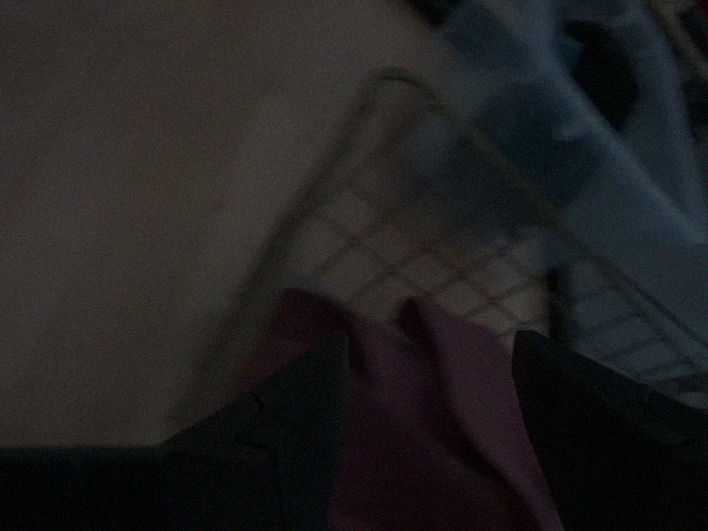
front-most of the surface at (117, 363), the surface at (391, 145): the surface at (117, 363)
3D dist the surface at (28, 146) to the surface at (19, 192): 23 mm
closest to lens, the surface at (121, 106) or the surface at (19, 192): the surface at (19, 192)
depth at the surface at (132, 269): 226 mm
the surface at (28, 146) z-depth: 219 mm
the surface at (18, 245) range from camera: 203 mm
